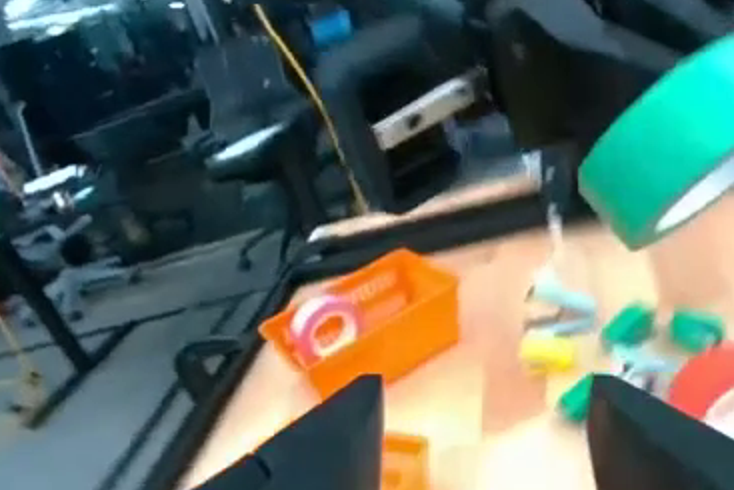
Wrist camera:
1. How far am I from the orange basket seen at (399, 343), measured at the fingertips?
The orange basket seen at (399, 343) sits 41.2 cm from the gripper's fingertips.
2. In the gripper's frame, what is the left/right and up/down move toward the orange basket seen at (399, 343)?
Aligning the claw with the orange basket seen at (399, 343) in gripper coordinates takes 3.2 cm left and 16.2 cm down.
